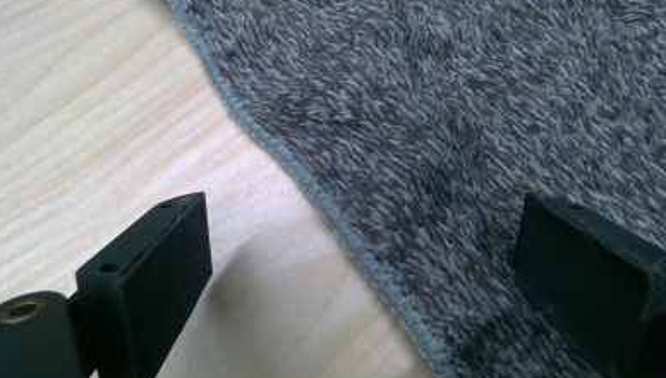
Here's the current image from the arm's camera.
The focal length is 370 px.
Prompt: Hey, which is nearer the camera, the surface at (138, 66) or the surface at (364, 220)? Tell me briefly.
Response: Closer: the surface at (364, 220)

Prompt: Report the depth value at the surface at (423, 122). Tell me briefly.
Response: Approximately 11 centimetres.

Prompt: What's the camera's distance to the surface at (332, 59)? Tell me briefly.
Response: That's 13 centimetres.

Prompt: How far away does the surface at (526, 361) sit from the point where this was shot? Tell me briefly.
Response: It's about 8 centimetres away.

